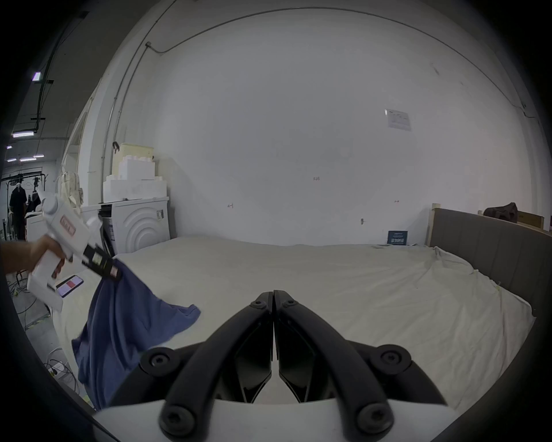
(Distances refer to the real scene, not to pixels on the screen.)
[INFO] distance between the spot at pixel x=199, y=184 and the spot at pixel x=331, y=294: 1.259 m.
[INFO] farther of the spot at pixel x=168, y=120 and the spot at pixel x=290, y=156: The spot at pixel x=168, y=120.
[INFO] closer to viewer the spot at pixel x=398, y=139 vs the spot at pixel x=331, y=294: The spot at pixel x=331, y=294.
[INFO] depth of the spot at pixel x=327, y=182: 1.057 m.
[INFO] d(the spot at pixel x=354, y=129, the spot at pixel x=327, y=182): 0.450 m.
